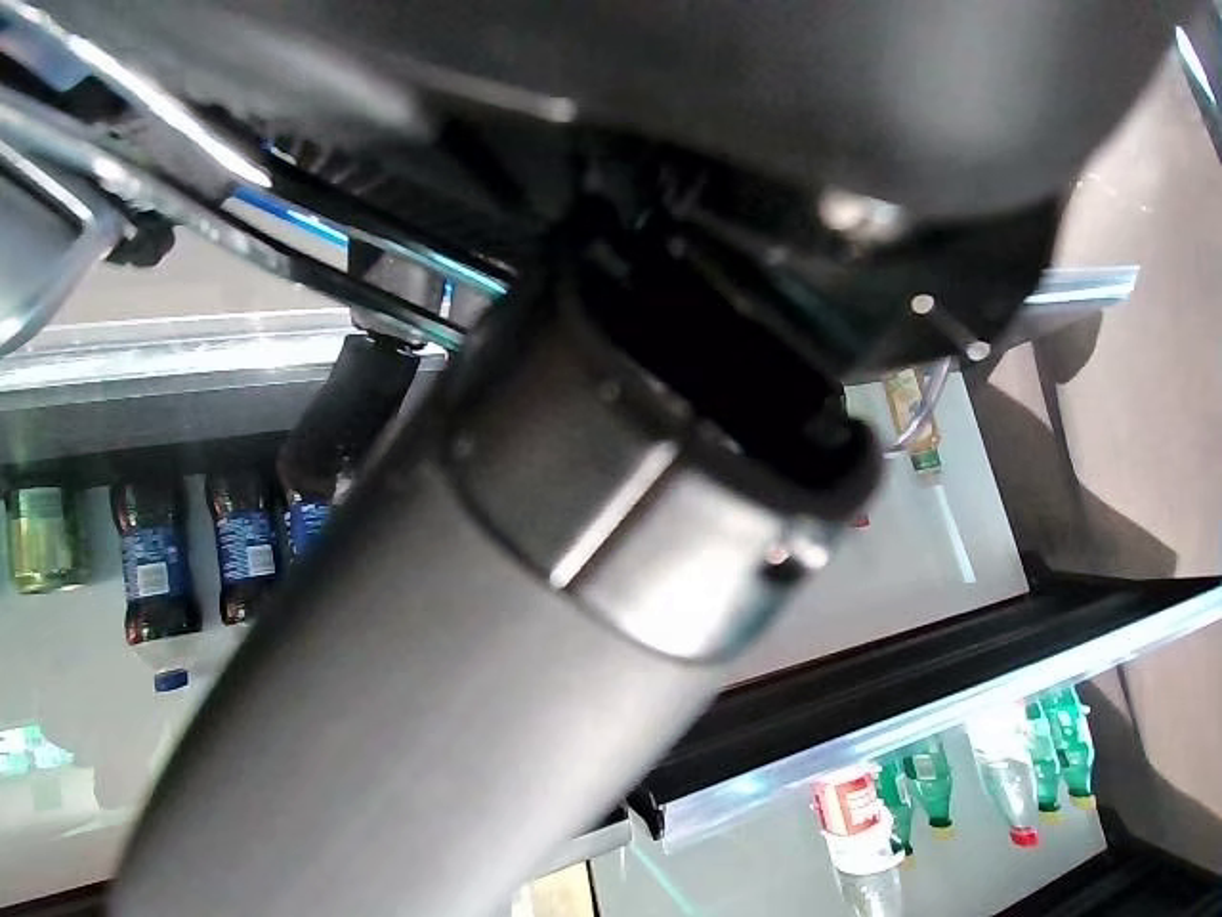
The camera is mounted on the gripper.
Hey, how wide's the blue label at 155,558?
Around 61 mm across.

